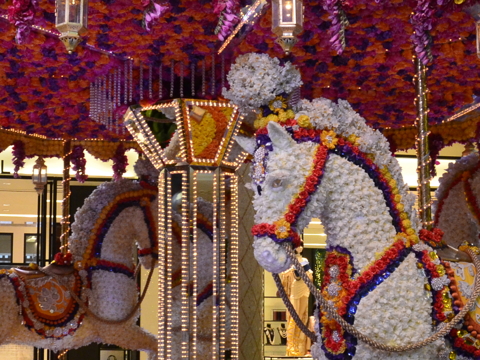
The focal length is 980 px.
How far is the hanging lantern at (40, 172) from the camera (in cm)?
915.2
